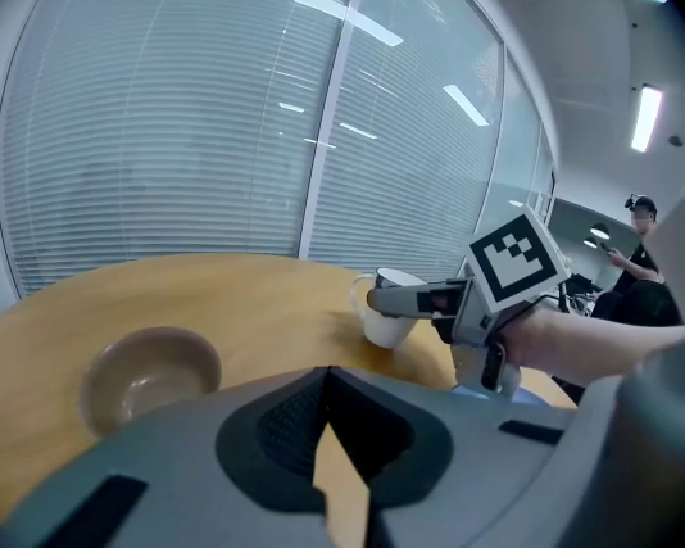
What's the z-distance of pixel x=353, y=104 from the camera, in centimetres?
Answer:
around 47.3 cm
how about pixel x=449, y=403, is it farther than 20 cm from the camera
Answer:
no
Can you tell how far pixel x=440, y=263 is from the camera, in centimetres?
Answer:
around 103.1 cm
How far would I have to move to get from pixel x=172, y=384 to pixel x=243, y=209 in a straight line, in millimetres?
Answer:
around 460 mm
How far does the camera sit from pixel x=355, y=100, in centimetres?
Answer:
around 47.1 cm
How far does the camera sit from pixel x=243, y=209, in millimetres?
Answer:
around 473 mm
